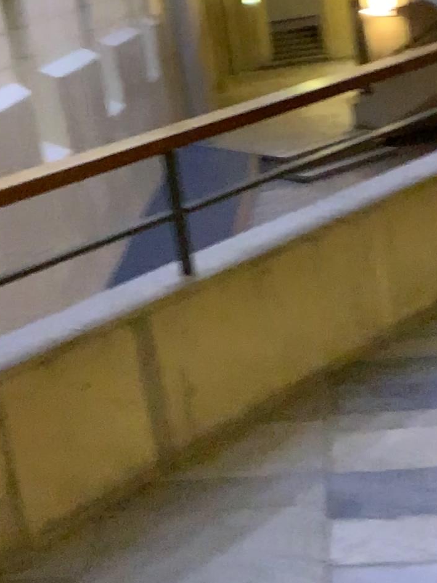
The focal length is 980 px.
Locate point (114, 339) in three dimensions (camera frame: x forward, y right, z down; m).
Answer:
(2.77, -0.29, 0.13)

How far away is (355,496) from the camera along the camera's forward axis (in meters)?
2.61

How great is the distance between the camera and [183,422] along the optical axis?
9.76ft

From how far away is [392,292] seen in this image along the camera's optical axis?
3579 mm

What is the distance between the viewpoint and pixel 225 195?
3368 millimetres

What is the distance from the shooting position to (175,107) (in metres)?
3.14

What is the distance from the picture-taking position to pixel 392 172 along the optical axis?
3676mm

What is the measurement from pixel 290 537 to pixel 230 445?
1.65ft

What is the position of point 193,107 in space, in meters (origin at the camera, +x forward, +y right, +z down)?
(3.15, -0.08, -0.59)

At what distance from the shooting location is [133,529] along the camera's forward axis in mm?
2612

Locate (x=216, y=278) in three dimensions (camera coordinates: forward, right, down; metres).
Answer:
(3.00, -0.01, -0.04)

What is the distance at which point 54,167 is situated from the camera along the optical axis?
256 centimetres

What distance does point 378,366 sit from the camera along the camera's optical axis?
3.31 metres
